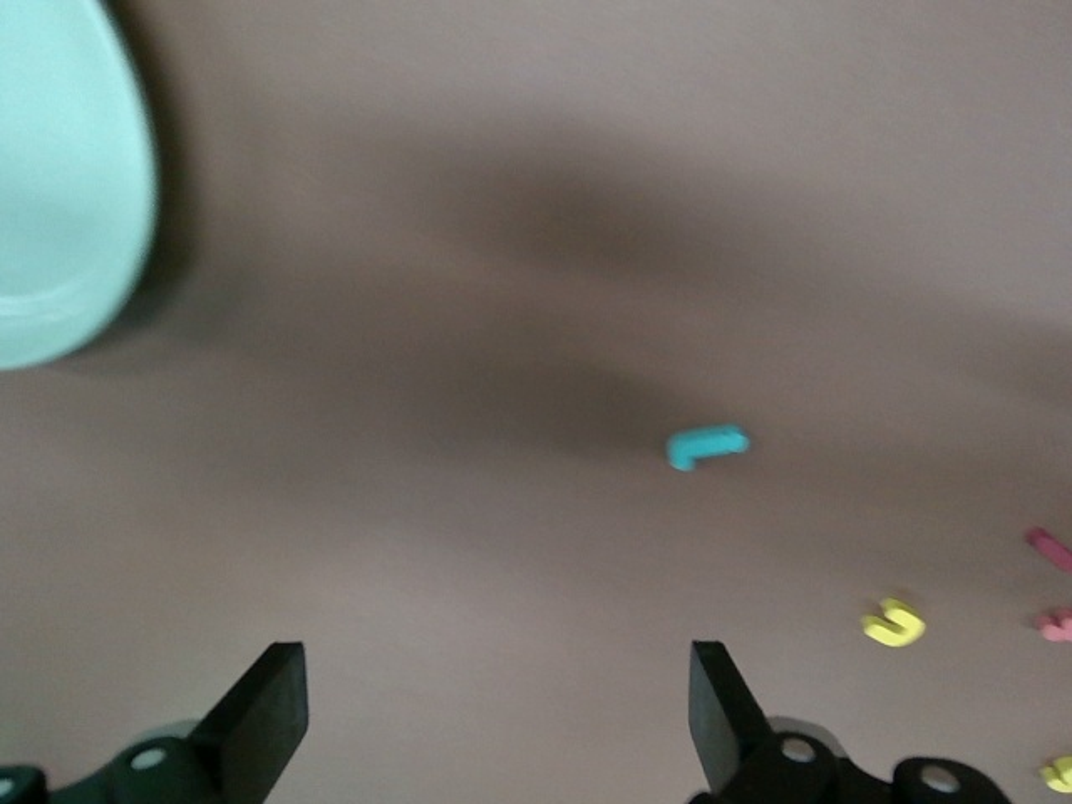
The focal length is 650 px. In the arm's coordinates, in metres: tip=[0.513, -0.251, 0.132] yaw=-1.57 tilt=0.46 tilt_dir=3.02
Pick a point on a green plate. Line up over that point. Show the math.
Green plate: pixel (76, 126)
Spot straight below the gripper: (533, 389)
Offset right in the picture ≈ -0.163 m
Offset up in the picture ≈ 0.109 m
Picture right, in the arm's axes = (cos(yaw), sin(yaw)) = (cos(-1.57), sin(-1.57)) = (0.001, -1.000)
Picture up, in the arm's axes = (-sin(yaw), cos(yaw)) = (1.000, 0.001)
Move = offset right × picture right + offset up × picture up = -0.163 × (0.001, -1.000) + 0.109 × (1.000, 0.001) = (0.109, 0.163) m
New position = tip + move = (0.513, -0.251) + (0.109, 0.163) = (0.622, -0.088) m
Length of the move = √(0.109² + 0.163²) = 0.196 m
Lined up before the move (within 0.02 m)? 0.196 ≥ 0.02, so no
